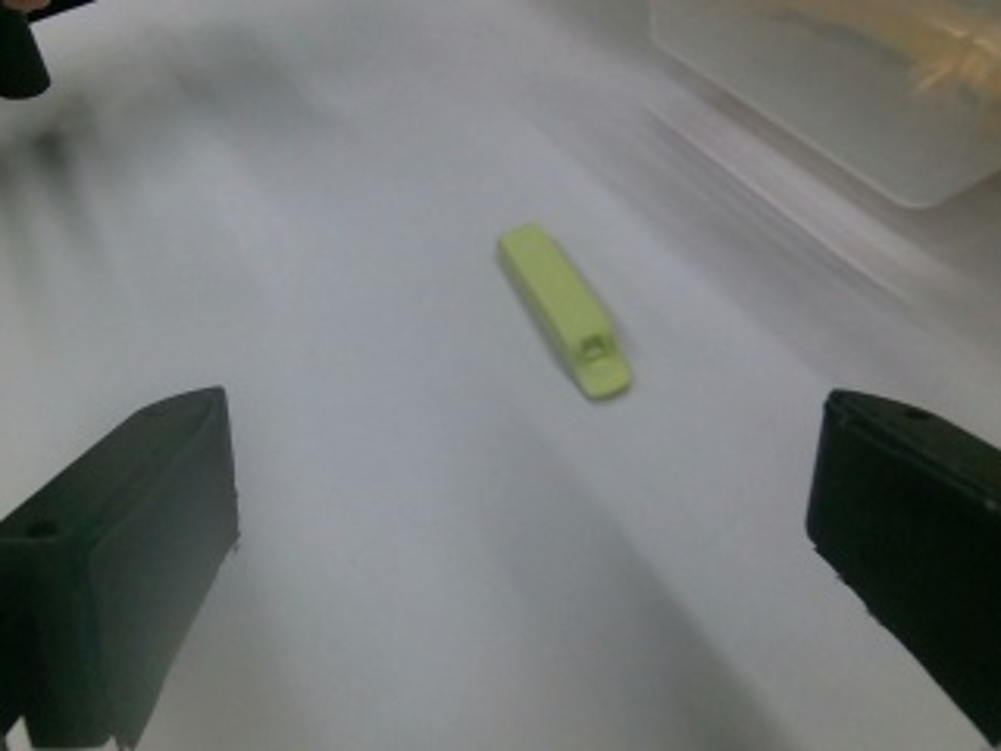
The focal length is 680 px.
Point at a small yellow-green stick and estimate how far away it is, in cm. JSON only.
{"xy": [564, 311], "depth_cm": 18.7}
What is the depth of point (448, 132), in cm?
26.2
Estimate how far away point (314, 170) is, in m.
0.262
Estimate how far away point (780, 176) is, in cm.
21.7
